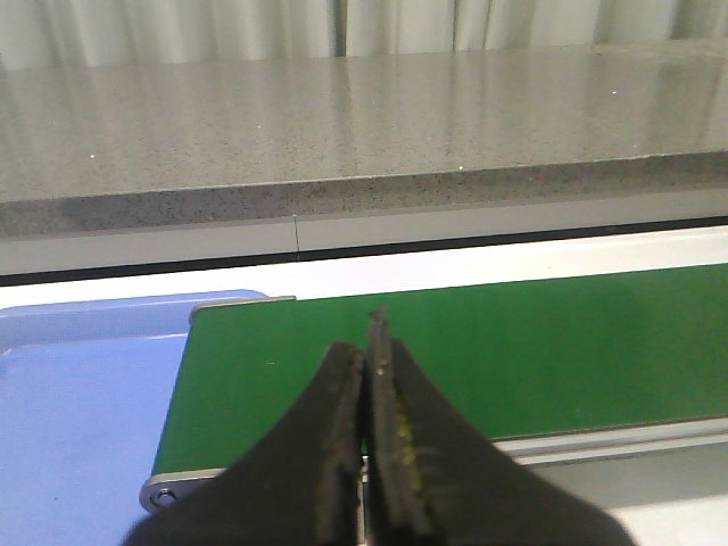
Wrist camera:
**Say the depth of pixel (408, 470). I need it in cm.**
6.9 cm

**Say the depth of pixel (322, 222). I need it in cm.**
59.8 cm

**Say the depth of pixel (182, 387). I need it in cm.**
35.4 cm

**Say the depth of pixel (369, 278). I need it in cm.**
57.8 cm

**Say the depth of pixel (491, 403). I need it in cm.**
33.4 cm

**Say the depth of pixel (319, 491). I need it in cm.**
6.2 cm

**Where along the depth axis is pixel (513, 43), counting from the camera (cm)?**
110.2 cm

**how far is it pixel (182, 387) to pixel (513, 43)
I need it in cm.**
98.2 cm

